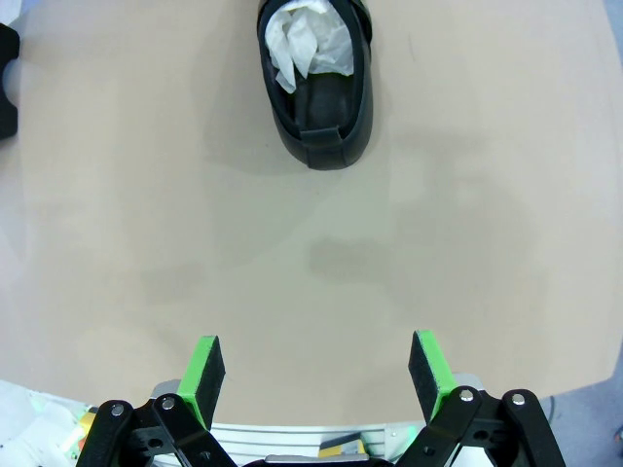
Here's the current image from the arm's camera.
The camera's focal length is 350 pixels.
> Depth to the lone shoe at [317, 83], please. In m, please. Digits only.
0.263
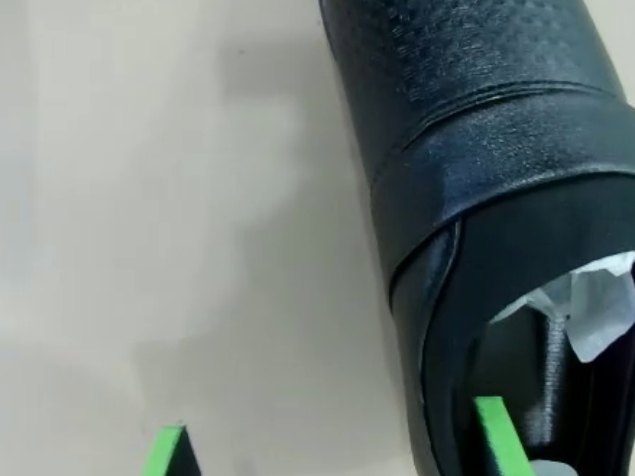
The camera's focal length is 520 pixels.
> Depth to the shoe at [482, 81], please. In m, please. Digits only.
0.112
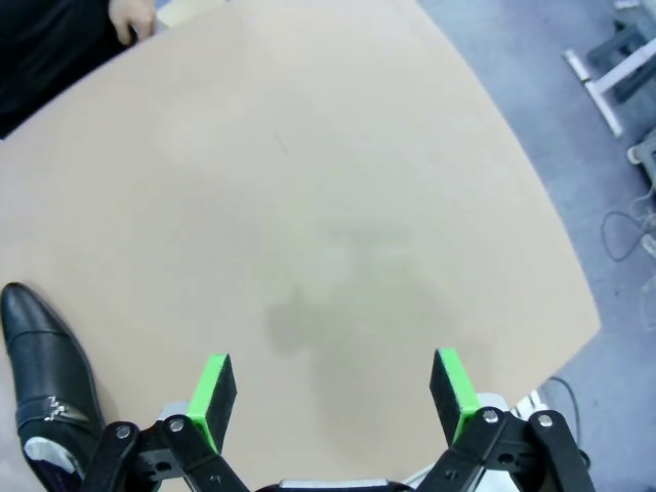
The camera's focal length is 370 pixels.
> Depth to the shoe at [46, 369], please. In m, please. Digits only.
0.274
